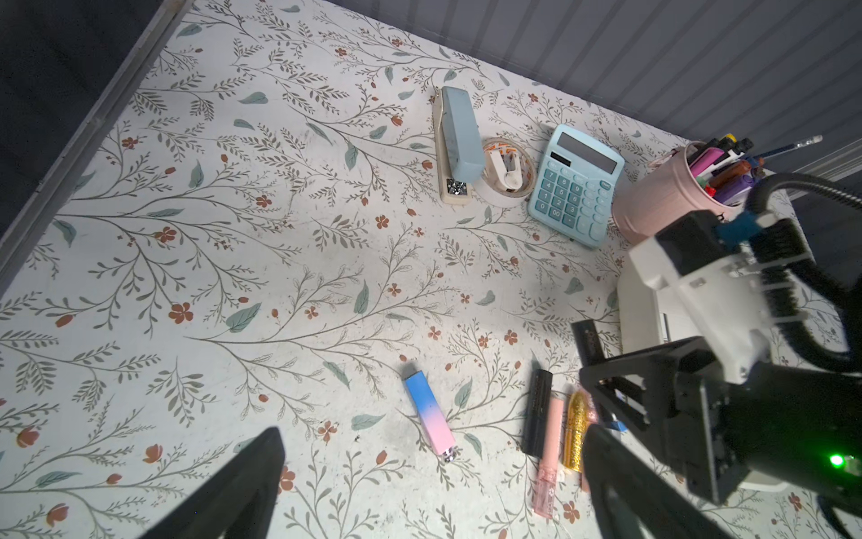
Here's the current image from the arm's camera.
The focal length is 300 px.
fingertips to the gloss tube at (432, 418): 19.9 centimeters
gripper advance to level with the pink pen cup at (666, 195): 32.7 centimeters
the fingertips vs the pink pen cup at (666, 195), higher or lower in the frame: lower
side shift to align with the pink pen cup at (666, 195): right: 30.5 centimeters
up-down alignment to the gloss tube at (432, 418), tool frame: down: 15.2 centimeters
